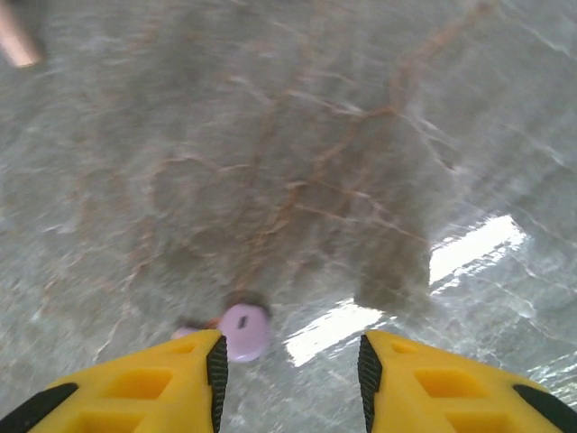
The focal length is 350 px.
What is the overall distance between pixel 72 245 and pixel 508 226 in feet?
0.433

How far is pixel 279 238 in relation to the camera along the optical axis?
104 mm

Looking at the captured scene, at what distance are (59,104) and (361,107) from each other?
87 mm

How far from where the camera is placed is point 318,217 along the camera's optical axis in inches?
3.94

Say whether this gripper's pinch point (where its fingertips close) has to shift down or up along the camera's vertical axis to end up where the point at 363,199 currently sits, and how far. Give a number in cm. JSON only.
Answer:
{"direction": "up", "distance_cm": 3.9}

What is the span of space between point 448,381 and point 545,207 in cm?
5.3

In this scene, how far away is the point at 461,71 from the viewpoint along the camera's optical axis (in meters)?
0.084

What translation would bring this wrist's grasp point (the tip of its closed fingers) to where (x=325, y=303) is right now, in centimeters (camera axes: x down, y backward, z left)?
(-0.8, -1.4, -1.0)

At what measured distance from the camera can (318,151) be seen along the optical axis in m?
0.095

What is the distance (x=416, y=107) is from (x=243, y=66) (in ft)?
0.149

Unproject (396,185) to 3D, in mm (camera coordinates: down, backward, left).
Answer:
(-8, -94, -28)

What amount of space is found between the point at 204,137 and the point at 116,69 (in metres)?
0.030

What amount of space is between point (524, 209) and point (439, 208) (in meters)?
0.021

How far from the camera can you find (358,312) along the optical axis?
0.107 meters

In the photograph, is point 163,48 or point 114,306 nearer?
point 163,48

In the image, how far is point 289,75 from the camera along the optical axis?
90 mm

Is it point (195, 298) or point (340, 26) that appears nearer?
point (340, 26)

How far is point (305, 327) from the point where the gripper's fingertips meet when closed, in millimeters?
18

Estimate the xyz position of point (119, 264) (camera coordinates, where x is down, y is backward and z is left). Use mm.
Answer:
(17, -115, 56)

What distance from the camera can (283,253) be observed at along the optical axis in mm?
105

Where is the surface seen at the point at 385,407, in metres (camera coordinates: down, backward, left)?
(0.039, -0.070, -0.019)

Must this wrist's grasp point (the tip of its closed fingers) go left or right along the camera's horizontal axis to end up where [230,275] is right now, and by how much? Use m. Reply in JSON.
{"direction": "left", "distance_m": 0.020}

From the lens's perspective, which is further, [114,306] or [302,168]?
[114,306]

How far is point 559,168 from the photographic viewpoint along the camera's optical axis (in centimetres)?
8.7

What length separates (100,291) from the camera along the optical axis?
4.68 inches
